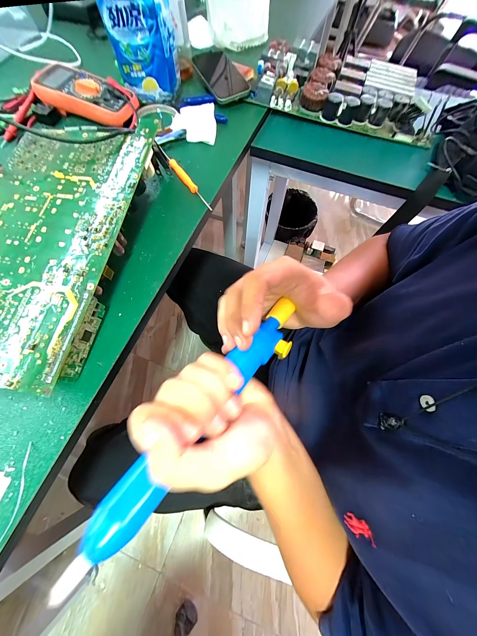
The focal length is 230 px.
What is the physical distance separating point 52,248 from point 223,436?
28.5 centimetres

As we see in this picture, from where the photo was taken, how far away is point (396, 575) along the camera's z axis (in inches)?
6.06

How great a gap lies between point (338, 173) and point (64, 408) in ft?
1.745

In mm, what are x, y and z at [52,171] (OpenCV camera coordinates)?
(-249, -196, 303)

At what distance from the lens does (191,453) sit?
0.413 feet

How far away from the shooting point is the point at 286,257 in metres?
0.195

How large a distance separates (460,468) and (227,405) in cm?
14.6

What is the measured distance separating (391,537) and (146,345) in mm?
1040

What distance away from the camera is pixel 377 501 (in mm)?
177

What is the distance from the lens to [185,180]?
0.363m

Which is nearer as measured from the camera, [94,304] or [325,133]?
[94,304]

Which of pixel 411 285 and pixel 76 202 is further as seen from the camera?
pixel 76 202

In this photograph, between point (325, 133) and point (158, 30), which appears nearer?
point (158, 30)

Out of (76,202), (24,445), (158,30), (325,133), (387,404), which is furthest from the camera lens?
(325,133)

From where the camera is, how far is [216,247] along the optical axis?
1217 mm

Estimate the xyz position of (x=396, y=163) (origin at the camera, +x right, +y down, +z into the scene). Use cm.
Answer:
(30.5, -29.8, 43.8)

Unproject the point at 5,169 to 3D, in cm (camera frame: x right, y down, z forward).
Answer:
(-31.7, -20.2, 30.9)

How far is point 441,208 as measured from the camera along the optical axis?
0.394m

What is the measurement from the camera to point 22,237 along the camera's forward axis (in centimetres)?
26.9

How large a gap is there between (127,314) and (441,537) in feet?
1.077

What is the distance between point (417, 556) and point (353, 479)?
0.058 m

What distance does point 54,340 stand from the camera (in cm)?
22.7

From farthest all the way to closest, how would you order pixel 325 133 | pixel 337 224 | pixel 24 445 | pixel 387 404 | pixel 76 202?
pixel 337 224, pixel 325 133, pixel 76 202, pixel 24 445, pixel 387 404
